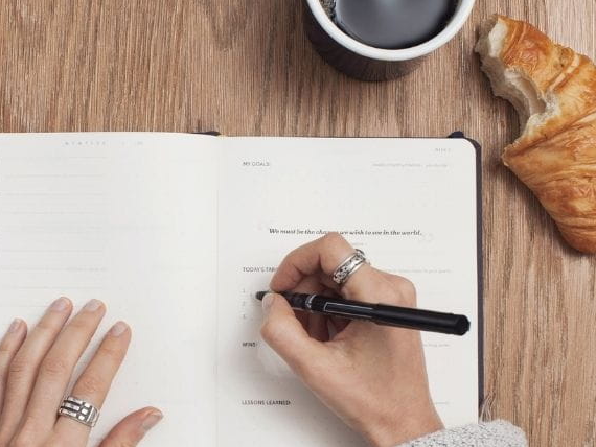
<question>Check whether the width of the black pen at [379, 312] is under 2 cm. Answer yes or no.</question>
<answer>yes</answer>
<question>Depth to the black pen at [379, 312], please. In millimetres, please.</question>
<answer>461 mm</answer>
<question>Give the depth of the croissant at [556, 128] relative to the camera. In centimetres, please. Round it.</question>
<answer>52 cm</answer>
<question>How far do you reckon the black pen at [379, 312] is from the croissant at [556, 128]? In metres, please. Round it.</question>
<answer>0.16 m</answer>
